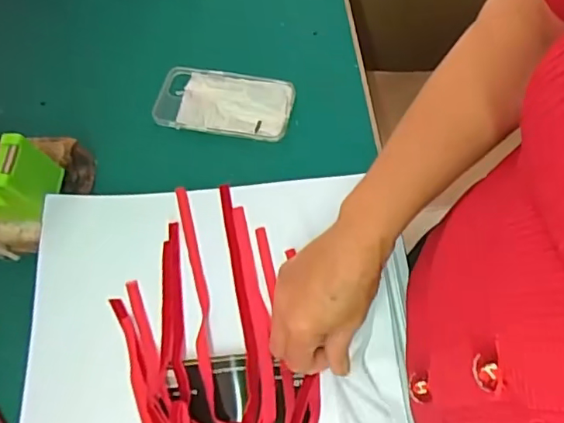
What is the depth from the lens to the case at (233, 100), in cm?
60.4
